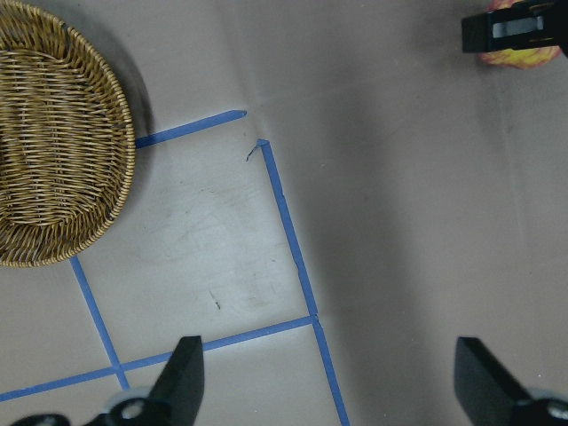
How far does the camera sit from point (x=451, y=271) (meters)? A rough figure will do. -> 0.44 meters
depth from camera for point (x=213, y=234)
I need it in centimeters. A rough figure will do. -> 43 centimeters
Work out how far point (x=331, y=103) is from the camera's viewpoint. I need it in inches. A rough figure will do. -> 16 inches
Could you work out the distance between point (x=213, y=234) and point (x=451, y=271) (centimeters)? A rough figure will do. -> 26 centimeters
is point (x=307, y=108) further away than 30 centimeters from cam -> Yes
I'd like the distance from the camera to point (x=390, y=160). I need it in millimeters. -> 416 millimeters
